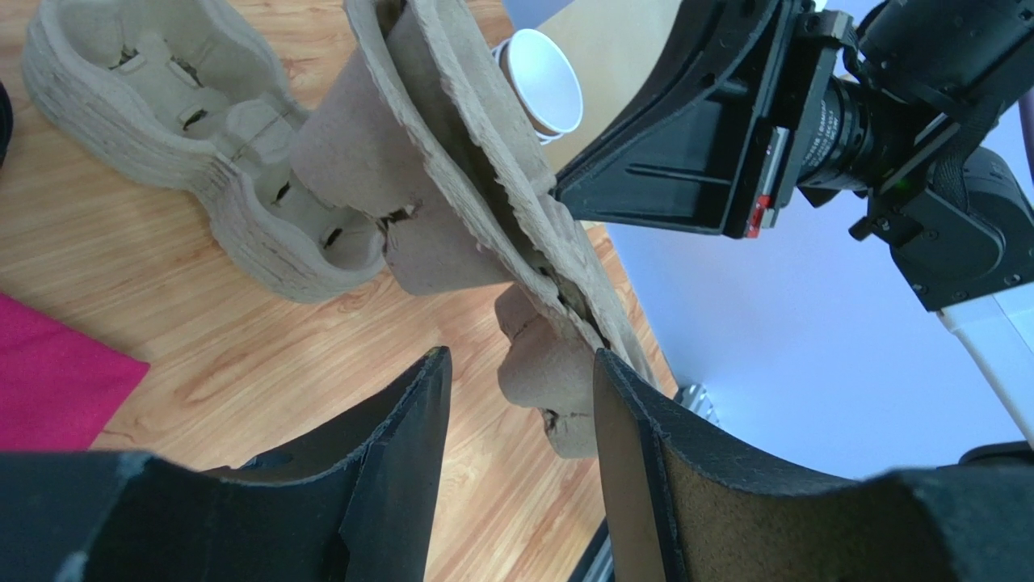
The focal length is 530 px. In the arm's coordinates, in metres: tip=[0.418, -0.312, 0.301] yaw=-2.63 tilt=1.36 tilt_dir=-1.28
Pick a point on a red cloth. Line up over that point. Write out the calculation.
Red cloth: pixel (69, 378)
Spot straight below the gripper: (213, 442)
Offset right in the picture: about -0.083 m
Offset up in the picture: about 0.025 m
Picture right, in the arm's axes = (cos(yaw), sin(yaw)) = (cos(-2.63), sin(-2.63)) = (-0.872, -0.490)
Picture up, in the arm's axes = (-sin(yaw), cos(yaw)) = (0.490, -0.872)
Move = offset right * picture right + offset up * picture up = -0.083 * (-0.872, -0.490) + 0.025 * (0.490, -0.872) = (0.085, 0.019) m
New position = tip + move = (0.418, -0.312) + (0.085, 0.019) = (0.503, -0.293) m
Length of the move = sqrt(0.085^2 + 0.019^2) = 0.087 m
Lined up to begin with (within 0.02 m)? 0.087 >= 0.02, so no
